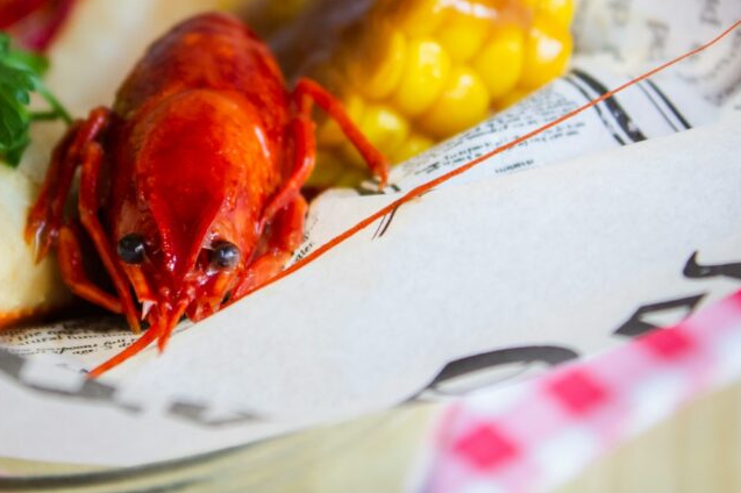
Q: How far does the corn on the cob seen at (411, 7) lie from the point of view of this shot (cm)?
A: 28.3 centimetres
Q: Estimate the distance between the camera and the red crawfish. [cm]
A: 25.2 centimetres
Q: In this picture, how far from the camera is the point at (448, 256) (cm)?
A: 23.1 centimetres
Q: what is distance of the point at (563, 327) to the camera
[cm]
A: 23.8 centimetres
Q: Camera-to-point at (405, 290) range (cm)?
A: 23.0 centimetres
Q: Quick one: depth of the point at (69, 254) (cm)?
A: 25.2 centimetres
